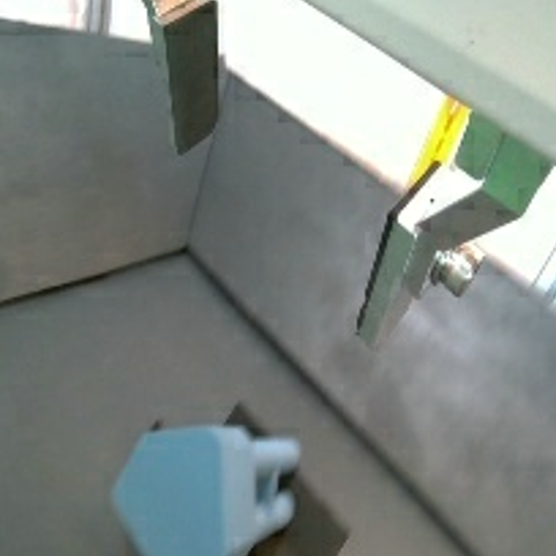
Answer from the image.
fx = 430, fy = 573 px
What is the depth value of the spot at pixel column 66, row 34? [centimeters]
45.8 centimeters.
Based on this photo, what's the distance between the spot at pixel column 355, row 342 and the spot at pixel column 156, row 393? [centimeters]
21.7 centimeters.
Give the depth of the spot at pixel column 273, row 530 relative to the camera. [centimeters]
29.8 centimeters.
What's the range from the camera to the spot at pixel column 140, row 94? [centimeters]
52.1 centimeters.
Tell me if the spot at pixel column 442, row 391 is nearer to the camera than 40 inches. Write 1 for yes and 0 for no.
1
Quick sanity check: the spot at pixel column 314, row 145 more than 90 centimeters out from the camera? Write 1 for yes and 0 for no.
0
